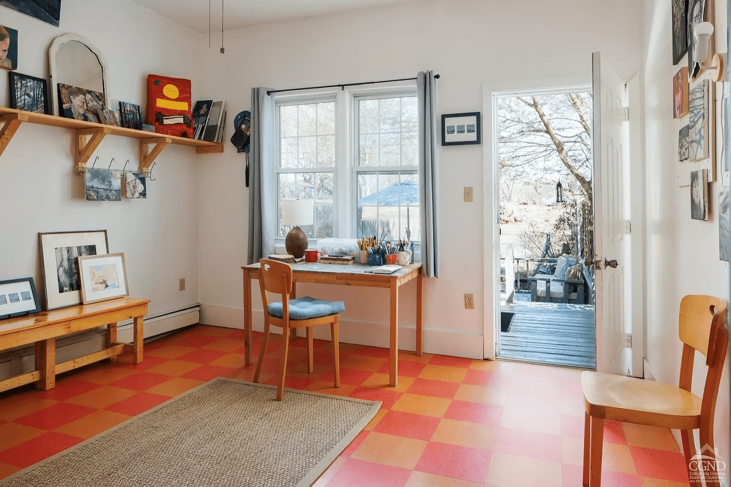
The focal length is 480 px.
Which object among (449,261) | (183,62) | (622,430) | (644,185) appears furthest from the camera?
(183,62)

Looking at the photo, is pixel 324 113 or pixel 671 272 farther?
pixel 324 113

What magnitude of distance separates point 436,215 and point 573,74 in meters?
1.37

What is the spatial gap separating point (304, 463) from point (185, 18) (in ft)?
12.8

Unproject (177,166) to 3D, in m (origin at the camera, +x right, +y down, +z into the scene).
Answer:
(-1.74, -0.71, 4.43)

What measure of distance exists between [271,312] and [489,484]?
165cm

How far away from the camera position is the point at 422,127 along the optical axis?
368 cm

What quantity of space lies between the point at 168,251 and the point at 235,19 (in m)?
2.15

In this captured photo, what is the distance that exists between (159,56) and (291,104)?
122 cm

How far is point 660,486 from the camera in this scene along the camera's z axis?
1.98 meters

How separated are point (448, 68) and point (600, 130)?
1.49 metres

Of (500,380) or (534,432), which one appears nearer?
(534,432)

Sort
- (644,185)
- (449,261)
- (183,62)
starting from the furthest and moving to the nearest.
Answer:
(183,62), (449,261), (644,185)

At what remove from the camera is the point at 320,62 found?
414 cm

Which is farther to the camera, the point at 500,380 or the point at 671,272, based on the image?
the point at 500,380

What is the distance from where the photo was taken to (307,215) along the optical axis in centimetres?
376

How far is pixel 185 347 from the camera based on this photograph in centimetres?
399

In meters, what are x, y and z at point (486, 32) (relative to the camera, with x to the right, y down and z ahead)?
(0.91, -1.59, 3.61)

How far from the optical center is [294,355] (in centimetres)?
378

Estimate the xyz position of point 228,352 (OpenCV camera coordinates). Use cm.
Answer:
(-110, 88, 387)

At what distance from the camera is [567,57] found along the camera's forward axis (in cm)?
340

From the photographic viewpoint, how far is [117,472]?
209 centimetres

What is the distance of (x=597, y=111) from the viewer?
2.56 m
